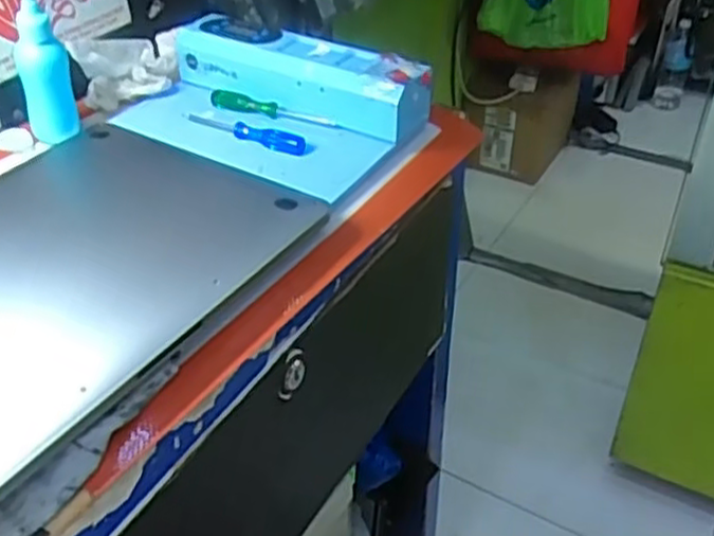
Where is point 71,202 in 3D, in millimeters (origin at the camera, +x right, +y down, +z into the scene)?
(-216, -49, 582)

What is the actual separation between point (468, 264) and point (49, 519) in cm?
148.7

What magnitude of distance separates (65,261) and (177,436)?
0.853 feet

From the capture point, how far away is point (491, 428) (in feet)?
4.525

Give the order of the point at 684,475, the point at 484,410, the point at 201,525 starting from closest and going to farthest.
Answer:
the point at 201,525
the point at 684,475
the point at 484,410

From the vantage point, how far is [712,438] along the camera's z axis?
1.119 meters

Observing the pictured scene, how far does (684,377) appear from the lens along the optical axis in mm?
1092

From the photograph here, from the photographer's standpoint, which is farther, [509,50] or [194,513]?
[509,50]

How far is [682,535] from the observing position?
119.1cm

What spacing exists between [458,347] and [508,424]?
203 mm

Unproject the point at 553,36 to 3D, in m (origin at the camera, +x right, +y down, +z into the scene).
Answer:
(0.439, -0.515, 1.736)

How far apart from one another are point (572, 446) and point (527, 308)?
356 millimetres

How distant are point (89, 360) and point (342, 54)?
314 mm

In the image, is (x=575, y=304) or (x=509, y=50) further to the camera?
(x=509, y=50)

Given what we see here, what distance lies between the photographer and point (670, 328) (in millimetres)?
1060

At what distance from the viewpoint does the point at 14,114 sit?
0.592 m

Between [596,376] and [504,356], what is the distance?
0.177 metres

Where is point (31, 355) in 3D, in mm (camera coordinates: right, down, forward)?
(-252, 68, 594)

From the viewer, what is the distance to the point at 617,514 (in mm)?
1239

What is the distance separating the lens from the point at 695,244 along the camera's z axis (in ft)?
3.262

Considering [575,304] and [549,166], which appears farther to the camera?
[549,166]

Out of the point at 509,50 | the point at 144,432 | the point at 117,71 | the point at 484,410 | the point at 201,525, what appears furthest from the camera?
the point at 509,50

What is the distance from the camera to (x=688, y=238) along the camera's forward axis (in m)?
0.994
